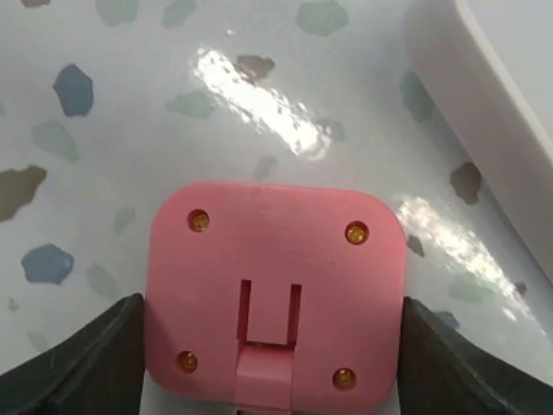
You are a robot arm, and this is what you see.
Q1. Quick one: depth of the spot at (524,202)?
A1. 0.124 m

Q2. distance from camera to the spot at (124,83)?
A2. 0.167 m

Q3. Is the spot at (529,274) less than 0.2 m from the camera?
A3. yes

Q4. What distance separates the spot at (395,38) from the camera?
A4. 0.159 m

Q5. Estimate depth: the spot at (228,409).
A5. 0.154 m

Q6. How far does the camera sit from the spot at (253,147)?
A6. 0.161 m

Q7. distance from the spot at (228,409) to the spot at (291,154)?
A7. 0.073 m

